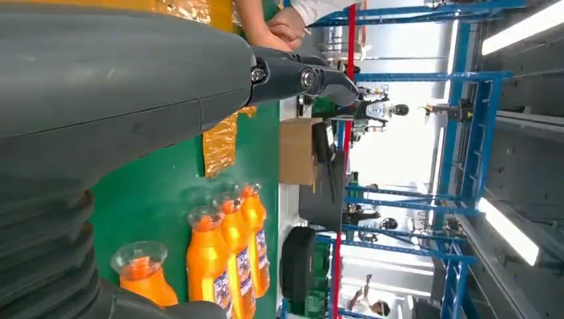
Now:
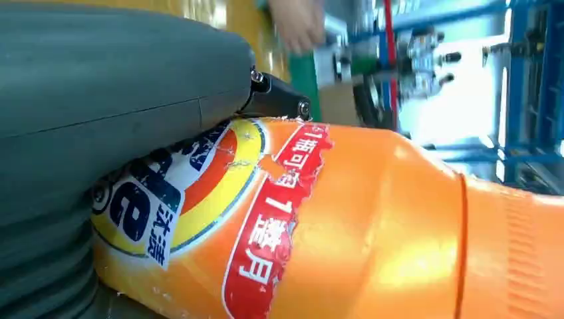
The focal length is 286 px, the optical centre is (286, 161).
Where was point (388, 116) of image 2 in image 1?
[340, 157]
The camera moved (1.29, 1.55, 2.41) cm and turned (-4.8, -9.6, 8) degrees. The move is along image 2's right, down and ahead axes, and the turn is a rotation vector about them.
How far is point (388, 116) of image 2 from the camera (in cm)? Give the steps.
Same point in image 1: (340, 157)
Lens distortion: small
With the camera's turn undone = (340, 157) rotated by (4.8, 9.6, -8) degrees = (389, 121)
Shift in y = 121 − 116 = 5 px, too small to triangulate
Estimated depth ≈ 99.0 cm
